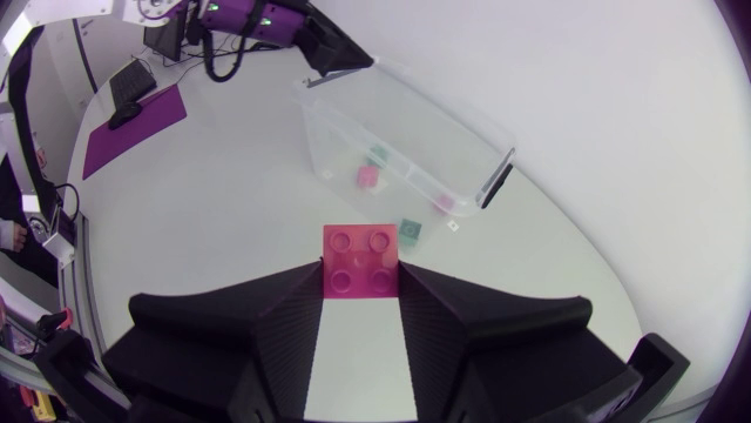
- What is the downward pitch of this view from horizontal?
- 54 degrees.
